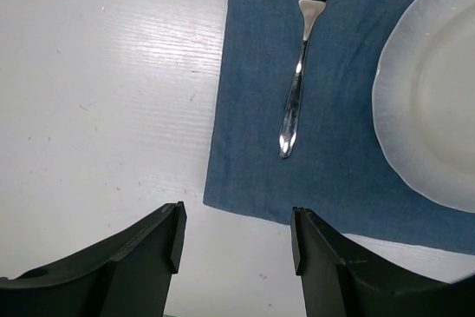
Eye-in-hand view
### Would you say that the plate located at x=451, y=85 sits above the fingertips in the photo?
yes

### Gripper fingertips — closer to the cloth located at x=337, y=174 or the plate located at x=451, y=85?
the cloth

